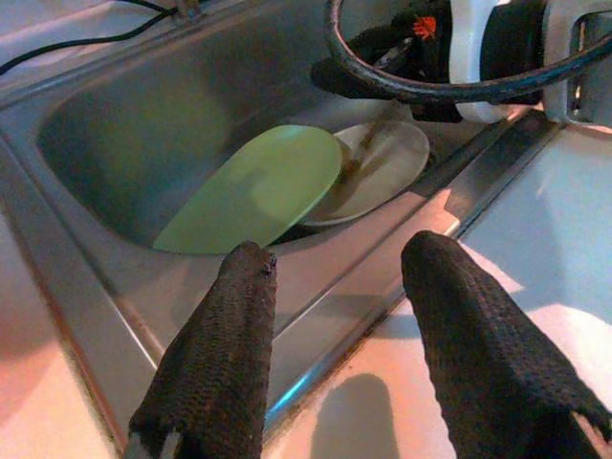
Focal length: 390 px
Quick one: depth of the round white plate?
407 mm

What is the direct line distance between the point at column 291, row 174 and the point at column 36, row 30?
315 mm

Find the real distance, not the image one, between the point at column 593, row 290 and the point at column 552, row 305.
18 mm

